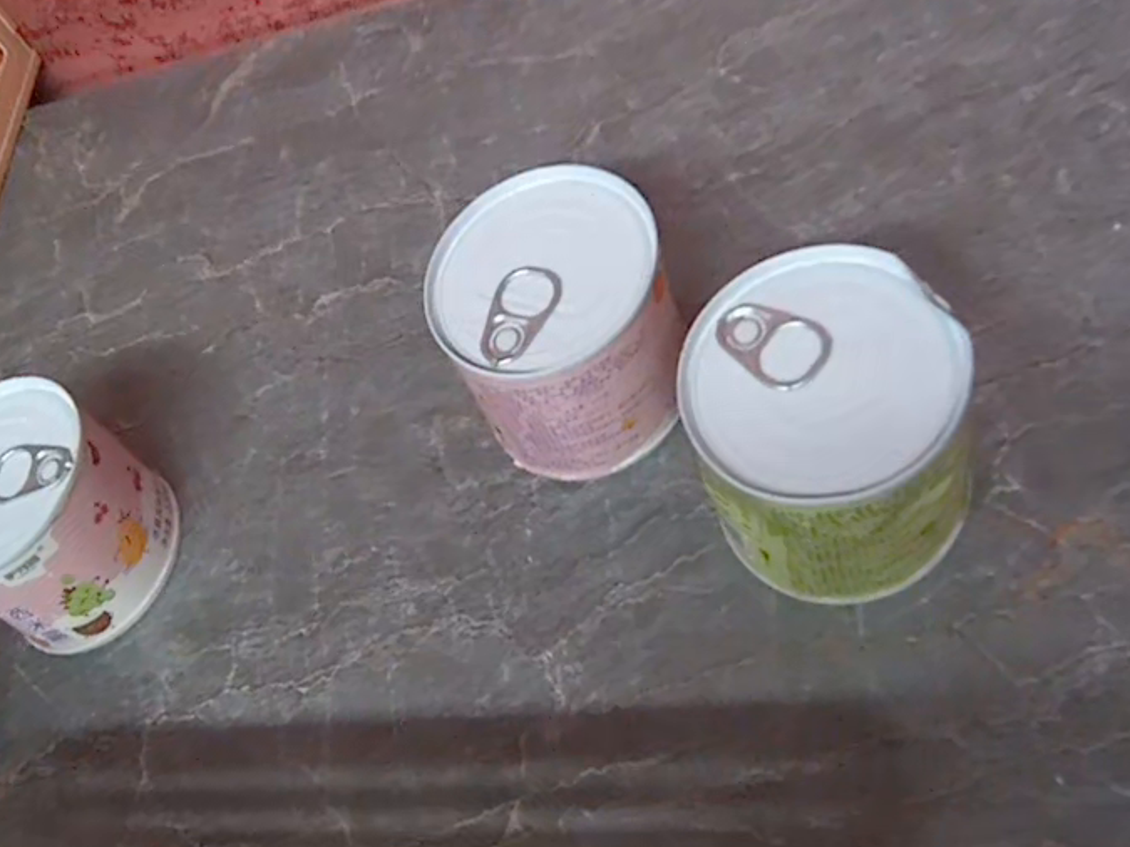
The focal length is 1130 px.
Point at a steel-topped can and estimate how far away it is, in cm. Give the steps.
Position in the image: (824, 379)
Edges: (687, 424), (965, 424)
Size in the image = 965 - 687 = 278 px
True size ≈ 7.0 cm
Distance from the camera = focal length * true size / size in the image = 1130 * 7.0 / 278 = 28.5 cm
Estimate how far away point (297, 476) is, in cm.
42.4
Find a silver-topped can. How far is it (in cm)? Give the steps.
Position in the image: (556, 323)
Edges: (448, 355), (671, 295)
Size in the image = sqrt((671 - 448)^2 + (355 - 295)^2) = 231 px
True size ≈ 7.0 cm
Distance from the camera = focal length * true size / size in the image = 1130 * 7.0 / 231 = 34.2 cm
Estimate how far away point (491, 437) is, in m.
0.402
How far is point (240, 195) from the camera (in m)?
0.513
